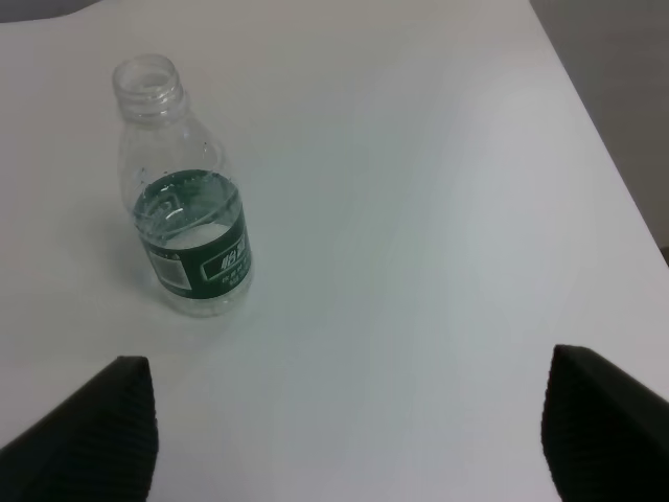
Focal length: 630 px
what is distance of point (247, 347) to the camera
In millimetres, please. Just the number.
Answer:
376
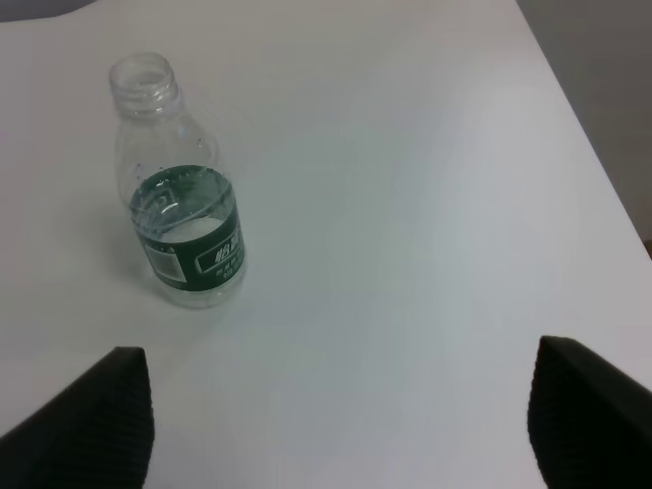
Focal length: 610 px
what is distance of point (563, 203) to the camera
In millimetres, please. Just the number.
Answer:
437
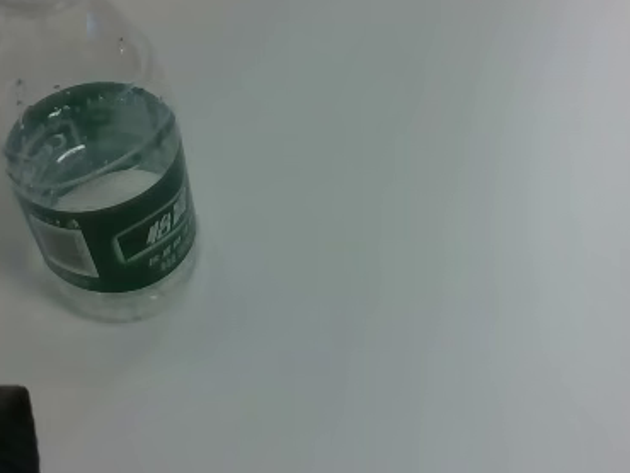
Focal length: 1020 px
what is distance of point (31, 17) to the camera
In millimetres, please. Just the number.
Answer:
292
